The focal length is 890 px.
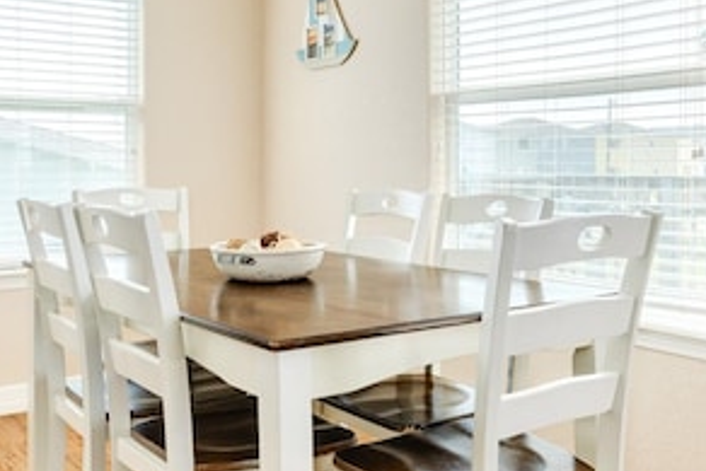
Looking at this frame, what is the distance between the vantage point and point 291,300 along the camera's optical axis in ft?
6.22

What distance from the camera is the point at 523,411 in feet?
5.05

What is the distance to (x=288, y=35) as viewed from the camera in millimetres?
4202

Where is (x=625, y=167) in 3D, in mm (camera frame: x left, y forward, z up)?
(-831, 2710, 210)

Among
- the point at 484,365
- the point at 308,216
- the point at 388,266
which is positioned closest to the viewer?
the point at 484,365

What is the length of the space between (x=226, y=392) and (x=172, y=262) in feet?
1.44

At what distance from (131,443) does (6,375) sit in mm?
2039

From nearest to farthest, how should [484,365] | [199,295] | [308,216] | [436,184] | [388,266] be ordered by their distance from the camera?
[484,365] < [199,295] < [388,266] < [436,184] < [308,216]

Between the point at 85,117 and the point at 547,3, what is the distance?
212 cm

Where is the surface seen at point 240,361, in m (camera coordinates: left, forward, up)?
(0.20, 1.60, -0.22)

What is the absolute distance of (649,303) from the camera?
2692 millimetres

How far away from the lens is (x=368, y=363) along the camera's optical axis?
1.63m

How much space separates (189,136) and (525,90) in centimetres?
182

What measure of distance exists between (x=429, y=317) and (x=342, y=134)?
2255 mm

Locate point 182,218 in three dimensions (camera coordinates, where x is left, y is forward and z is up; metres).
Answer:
(0.61, 3.14, 0.06)

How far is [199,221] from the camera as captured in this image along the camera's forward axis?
13.9 ft

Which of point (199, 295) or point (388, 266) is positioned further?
point (388, 266)

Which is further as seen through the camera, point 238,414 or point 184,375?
point 238,414

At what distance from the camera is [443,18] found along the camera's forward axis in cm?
332

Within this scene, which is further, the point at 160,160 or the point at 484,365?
the point at 160,160

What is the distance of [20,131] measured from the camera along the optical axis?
3.75 m

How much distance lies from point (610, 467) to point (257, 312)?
0.73 metres

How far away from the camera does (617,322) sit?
1640 mm
